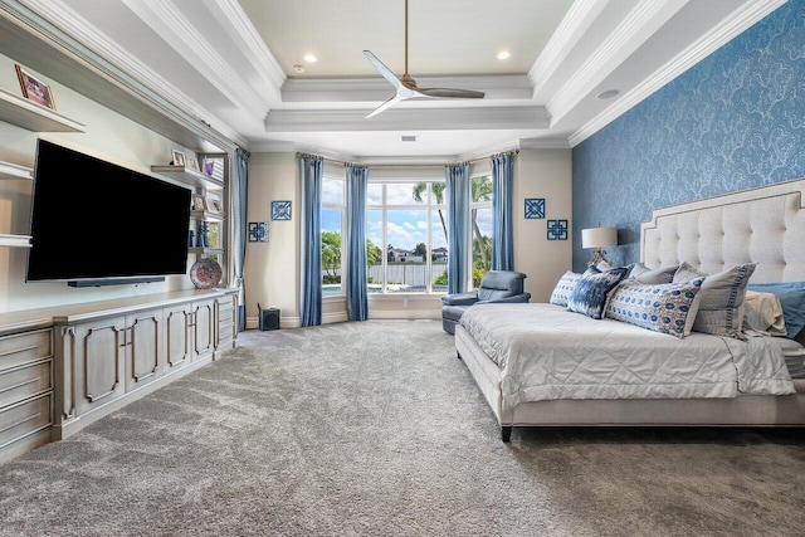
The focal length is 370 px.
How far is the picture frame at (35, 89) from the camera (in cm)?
223.4
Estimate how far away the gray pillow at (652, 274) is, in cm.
273.2
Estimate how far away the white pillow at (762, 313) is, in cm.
212.7
